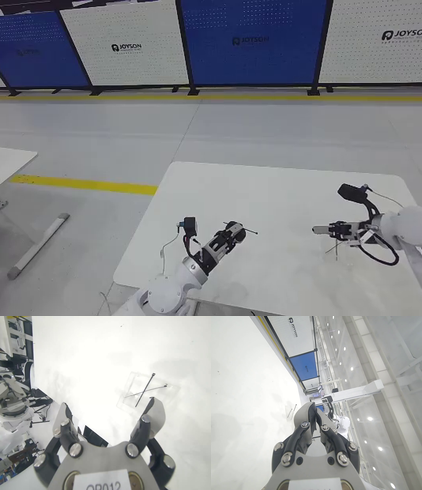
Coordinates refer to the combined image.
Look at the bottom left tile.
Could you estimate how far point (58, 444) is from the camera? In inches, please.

2.9

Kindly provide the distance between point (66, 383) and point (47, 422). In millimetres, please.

2753

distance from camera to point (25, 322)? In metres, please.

1.469

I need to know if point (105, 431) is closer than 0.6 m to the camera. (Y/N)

Y

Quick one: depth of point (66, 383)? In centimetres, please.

34.6

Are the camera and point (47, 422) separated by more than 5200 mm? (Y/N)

N

